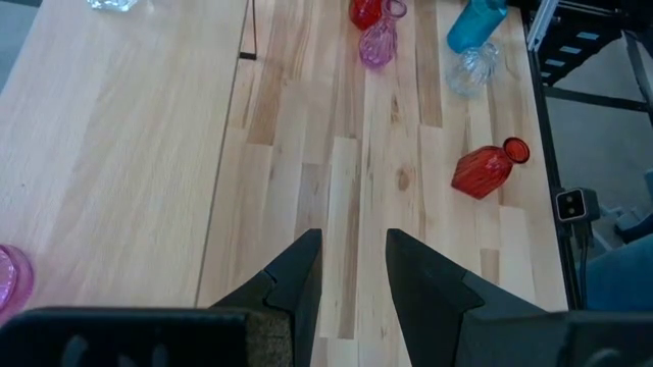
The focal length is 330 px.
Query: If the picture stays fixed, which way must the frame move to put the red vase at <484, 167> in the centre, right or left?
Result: right
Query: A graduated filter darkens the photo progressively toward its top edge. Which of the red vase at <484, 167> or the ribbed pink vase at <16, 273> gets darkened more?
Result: the red vase
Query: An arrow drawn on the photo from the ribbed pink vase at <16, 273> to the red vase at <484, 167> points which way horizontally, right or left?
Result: right
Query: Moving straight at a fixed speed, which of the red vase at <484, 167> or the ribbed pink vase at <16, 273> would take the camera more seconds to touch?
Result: the red vase
